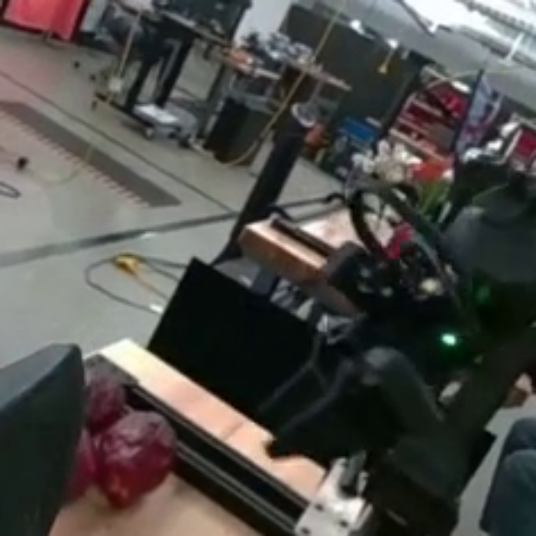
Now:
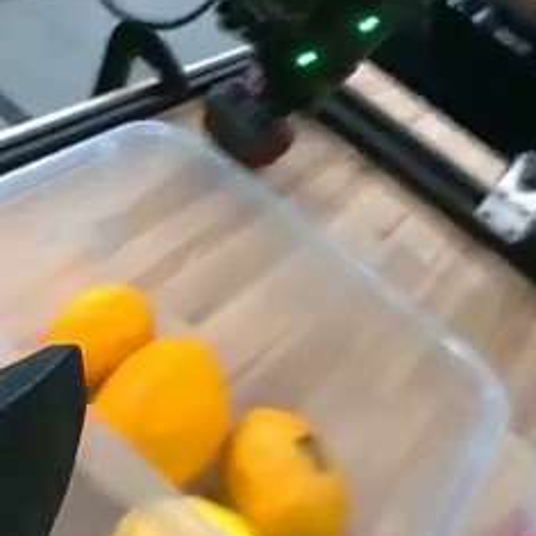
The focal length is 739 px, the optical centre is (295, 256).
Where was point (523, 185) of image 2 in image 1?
[341, 491]
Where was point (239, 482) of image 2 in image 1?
out of view
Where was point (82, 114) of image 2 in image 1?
out of view
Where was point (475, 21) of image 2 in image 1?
[297, 318]
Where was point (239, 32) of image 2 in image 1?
hidden
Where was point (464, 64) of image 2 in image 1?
[290, 358]
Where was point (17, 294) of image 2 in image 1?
out of view
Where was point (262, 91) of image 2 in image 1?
hidden
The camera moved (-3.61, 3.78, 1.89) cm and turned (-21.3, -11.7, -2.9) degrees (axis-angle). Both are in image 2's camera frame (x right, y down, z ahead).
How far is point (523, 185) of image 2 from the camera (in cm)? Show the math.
Same point in image 1: (341, 491)
Lens distortion: small
Without the rotation = (341, 491) rotated by (21.3, 11.7, 2.9) degrees = (487, 217)
Shift in x = 487 − 523 = -36 px
Pixels from centre = 487 − 295 = 192 px
Depth = (focal length × move right − pixels from centre × move ahead) / shift = (739 × (-3.61) − 192 × 1.89) / (-36) = (-2667.79 − 362.88) / (-36) = -3030.67 / (-36) = 84.2 cm
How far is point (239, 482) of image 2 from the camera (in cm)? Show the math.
Same point in image 1: out of view, so can't triangulate
Depth ≈ 39.6 cm
